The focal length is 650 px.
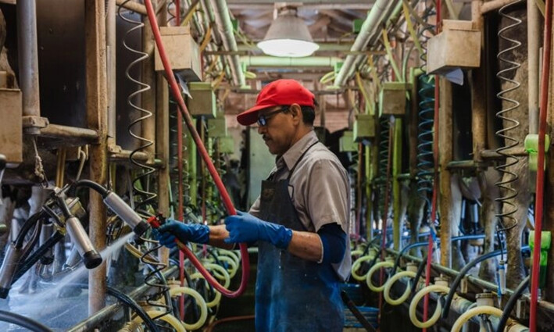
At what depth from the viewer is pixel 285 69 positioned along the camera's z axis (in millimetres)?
11273

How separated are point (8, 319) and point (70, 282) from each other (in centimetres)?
247

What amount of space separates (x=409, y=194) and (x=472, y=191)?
0.64 metres

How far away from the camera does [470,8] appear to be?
591 cm

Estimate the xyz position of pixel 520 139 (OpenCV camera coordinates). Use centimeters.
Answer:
(141, -15, 378)

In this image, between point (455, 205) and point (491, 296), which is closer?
point (491, 296)

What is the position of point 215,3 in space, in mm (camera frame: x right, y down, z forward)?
(-552, -1454, 5836)

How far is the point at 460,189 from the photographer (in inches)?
243

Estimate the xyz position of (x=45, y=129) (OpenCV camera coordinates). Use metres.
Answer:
(-0.88, -0.14, 2.48)

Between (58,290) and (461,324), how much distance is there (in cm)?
268

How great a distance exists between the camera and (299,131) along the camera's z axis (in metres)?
3.07

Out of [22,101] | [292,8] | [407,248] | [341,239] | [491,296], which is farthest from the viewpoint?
[292,8]

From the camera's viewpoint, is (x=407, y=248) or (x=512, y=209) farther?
(x=407, y=248)

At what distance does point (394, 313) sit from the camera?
6.68m

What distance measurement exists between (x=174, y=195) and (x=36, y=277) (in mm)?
2463

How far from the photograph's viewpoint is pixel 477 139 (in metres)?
4.12

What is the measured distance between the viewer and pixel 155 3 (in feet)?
15.1

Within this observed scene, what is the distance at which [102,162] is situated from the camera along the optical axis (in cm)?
315

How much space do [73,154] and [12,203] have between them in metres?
1.07

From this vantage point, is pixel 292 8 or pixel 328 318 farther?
pixel 292 8

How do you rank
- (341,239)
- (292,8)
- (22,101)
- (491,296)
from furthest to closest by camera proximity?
(292,8) > (491,296) > (341,239) > (22,101)

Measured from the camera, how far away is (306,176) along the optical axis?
2863mm

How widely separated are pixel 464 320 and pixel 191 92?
410 centimetres
